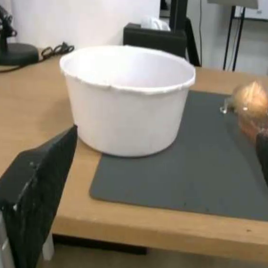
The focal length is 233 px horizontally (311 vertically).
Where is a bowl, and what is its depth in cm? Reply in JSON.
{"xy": [129, 99], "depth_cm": 32.7}
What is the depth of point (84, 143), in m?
0.398
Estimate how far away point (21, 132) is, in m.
0.408
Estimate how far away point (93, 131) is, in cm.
36.5
